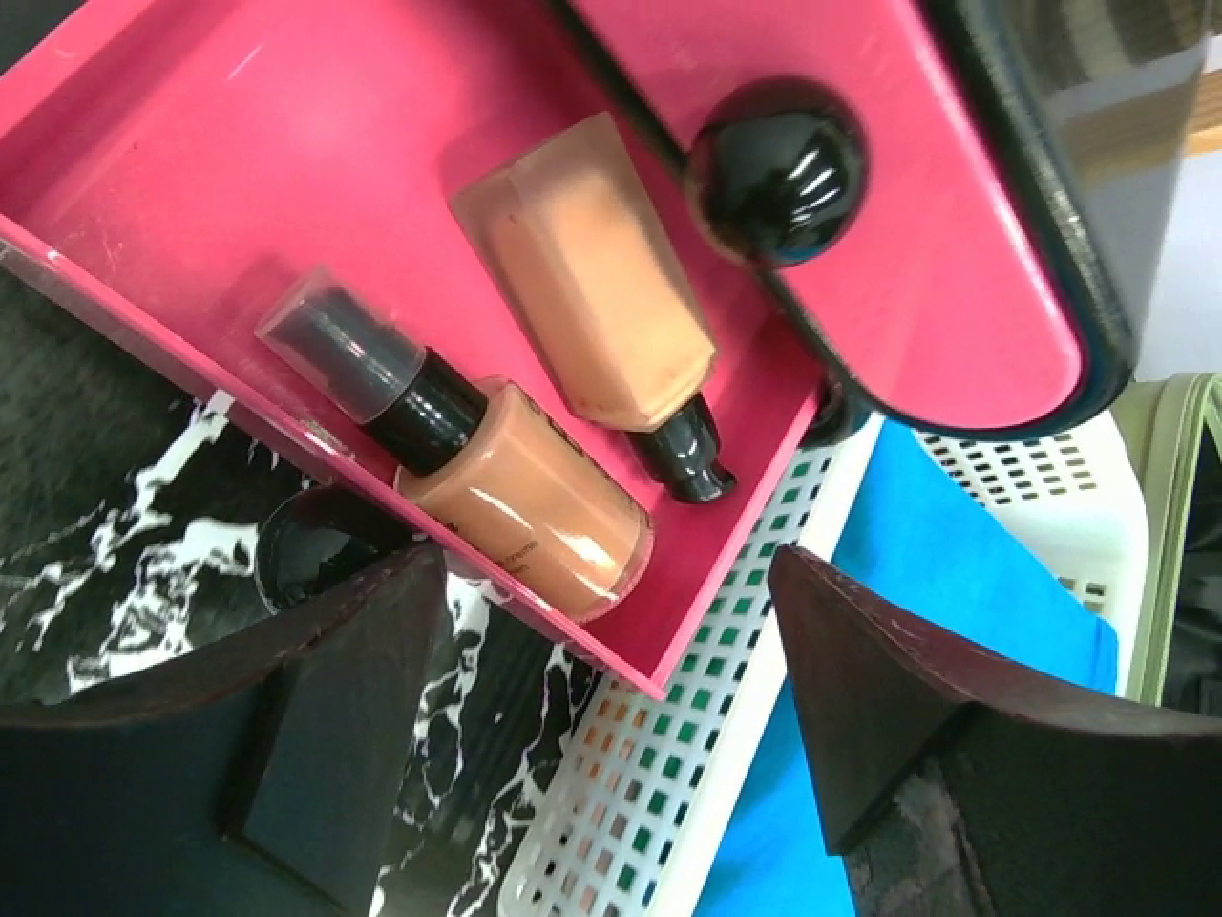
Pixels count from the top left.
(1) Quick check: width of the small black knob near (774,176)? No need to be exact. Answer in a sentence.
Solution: The physical width of the small black knob near (774,176) comes out to 3 cm.
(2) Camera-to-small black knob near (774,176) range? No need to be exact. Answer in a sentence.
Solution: Measured from the camera, the small black knob near (774,176) is 11 cm away.
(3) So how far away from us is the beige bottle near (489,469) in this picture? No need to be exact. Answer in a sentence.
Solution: The beige bottle near (489,469) lies at roughly 15 cm from the camera.
